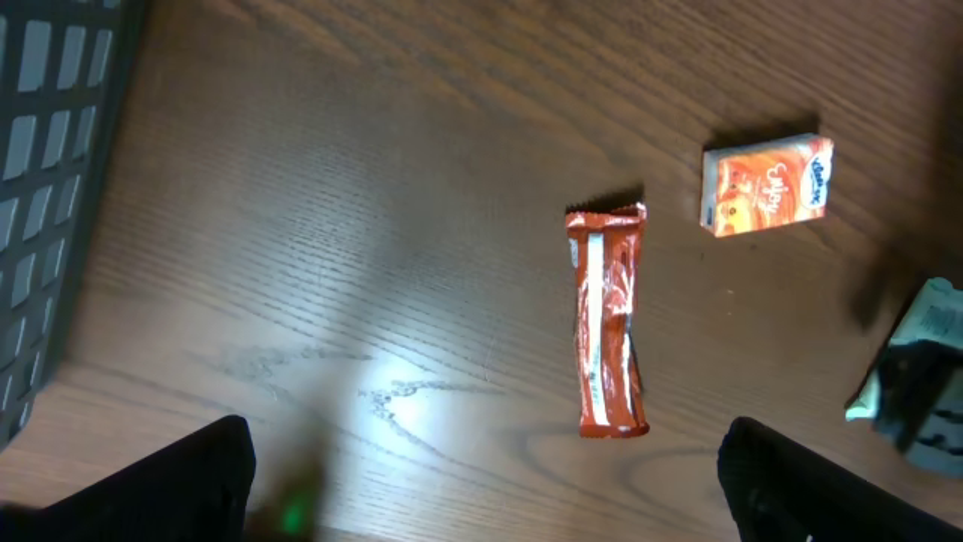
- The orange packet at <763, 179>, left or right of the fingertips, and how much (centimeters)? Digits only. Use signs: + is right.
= +17.0
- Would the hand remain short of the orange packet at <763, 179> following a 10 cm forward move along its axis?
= yes
